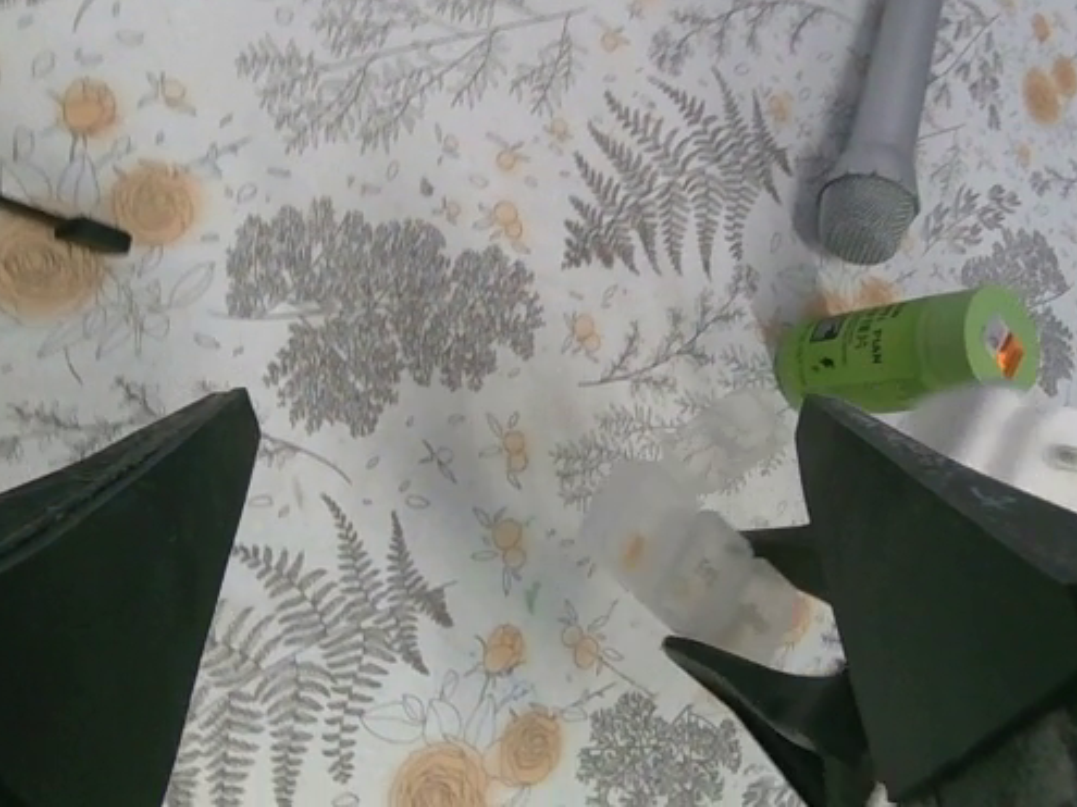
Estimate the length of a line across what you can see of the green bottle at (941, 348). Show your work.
Physical size ≈ 11.6 cm
Opposite edges: (776, 378), (1036, 332)
Apparent size = √((1036 − 776)² + (378 − 332)²) = 264 px
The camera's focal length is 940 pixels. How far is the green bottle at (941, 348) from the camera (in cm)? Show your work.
Distance from the camera = focal length × physical size / apparent size = 940 × 11.6 / 264 = 41.3 cm
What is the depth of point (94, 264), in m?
0.315
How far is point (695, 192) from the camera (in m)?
0.457
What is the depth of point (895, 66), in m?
0.510
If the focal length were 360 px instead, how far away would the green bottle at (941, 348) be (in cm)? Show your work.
Distance from the camera = focal length × physical size / apparent size = 360 × 11.6 / 264 = 15.8 cm
